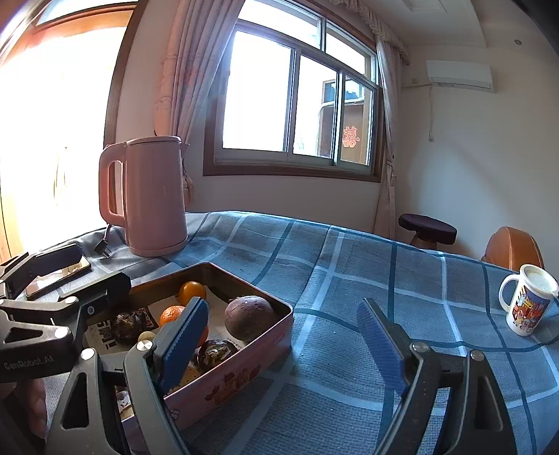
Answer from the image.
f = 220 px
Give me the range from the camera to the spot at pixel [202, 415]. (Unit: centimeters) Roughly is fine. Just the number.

11

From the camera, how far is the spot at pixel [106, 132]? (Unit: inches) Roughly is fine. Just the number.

29

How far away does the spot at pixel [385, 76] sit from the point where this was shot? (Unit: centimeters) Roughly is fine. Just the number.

166

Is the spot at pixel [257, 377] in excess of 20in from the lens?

no

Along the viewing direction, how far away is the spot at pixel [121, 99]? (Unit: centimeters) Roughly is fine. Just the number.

73

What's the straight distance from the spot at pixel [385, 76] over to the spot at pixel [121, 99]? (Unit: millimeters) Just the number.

2225

